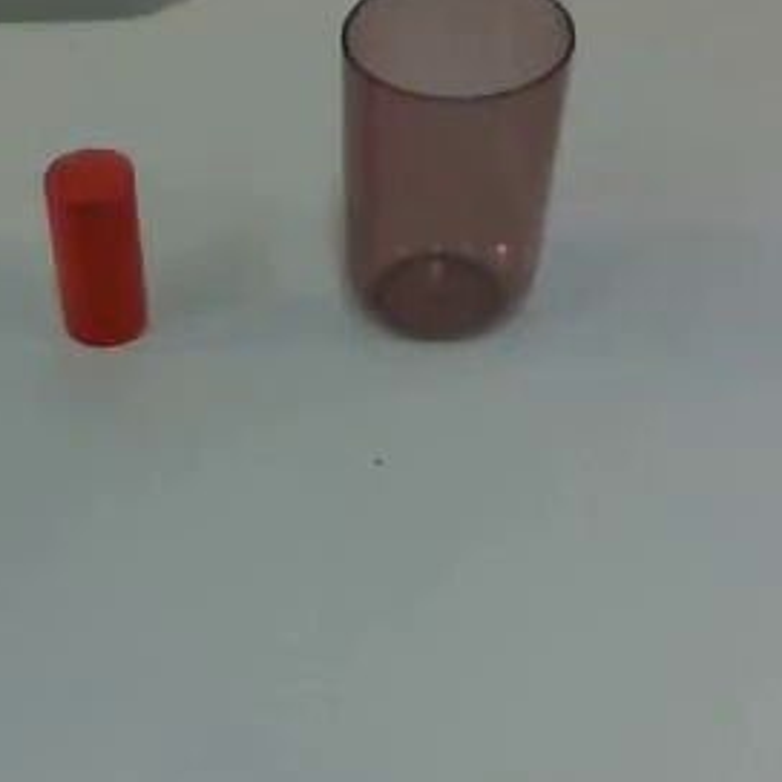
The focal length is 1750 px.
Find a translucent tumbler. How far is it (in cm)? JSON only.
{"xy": [452, 156], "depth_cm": 51.7}
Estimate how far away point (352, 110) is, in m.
0.528
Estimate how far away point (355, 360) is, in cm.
57.8
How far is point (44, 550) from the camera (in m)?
0.532
